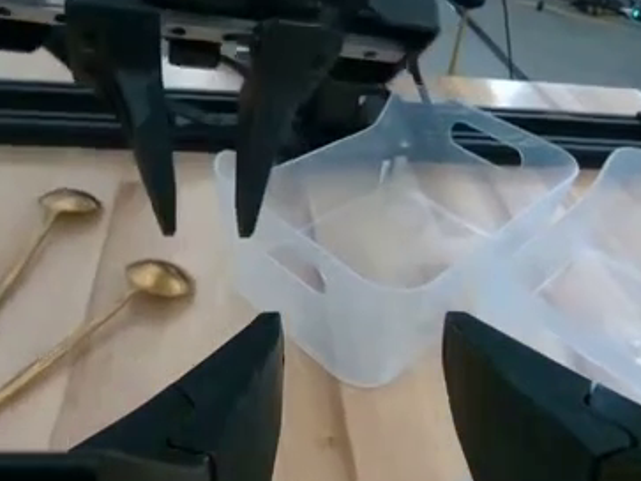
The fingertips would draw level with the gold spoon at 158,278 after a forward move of 21 centimetres.
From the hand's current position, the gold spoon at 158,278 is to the left.
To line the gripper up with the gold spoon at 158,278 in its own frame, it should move 10 centimetres to the left and 8 centimetres down.
